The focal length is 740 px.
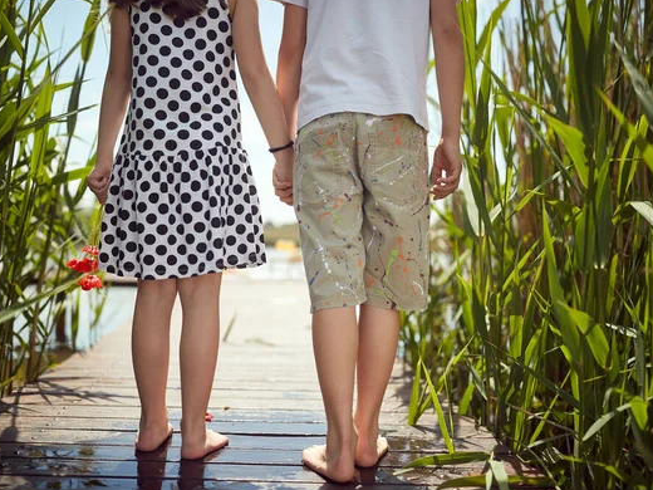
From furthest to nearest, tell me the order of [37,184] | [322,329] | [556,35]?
[556,35] → [37,184] → [322,329]

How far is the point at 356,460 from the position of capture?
1429 millimetres

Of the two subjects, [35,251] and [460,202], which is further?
[460,202]

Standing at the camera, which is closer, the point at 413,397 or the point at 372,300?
the point at 372,300

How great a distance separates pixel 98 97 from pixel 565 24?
945mm

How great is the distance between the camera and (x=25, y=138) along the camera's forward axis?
5.49 ft

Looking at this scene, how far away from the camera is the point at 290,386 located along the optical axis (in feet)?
7.40

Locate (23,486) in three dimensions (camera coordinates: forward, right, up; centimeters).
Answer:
(125, -51, -41)

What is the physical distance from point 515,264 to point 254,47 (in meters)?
0.67

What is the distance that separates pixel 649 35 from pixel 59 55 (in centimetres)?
132

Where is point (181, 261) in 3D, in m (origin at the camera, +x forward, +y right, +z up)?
(1.39, -0.27, -0.03)

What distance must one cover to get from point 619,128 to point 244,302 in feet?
12.0

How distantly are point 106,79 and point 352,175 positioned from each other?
544mm

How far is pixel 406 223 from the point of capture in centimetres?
139

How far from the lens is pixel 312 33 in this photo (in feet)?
4.71

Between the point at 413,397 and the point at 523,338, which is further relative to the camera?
the point at 413,397

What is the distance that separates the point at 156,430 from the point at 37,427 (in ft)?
1.05

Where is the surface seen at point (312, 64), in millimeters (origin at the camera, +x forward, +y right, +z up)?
(1412, -28, 344)

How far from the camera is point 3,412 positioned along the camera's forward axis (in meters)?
1.71

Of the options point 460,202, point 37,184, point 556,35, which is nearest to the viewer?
point 37,184

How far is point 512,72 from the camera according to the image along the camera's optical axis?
84.5 inches

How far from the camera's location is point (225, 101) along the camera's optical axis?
1468mm

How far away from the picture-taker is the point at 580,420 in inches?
48.3
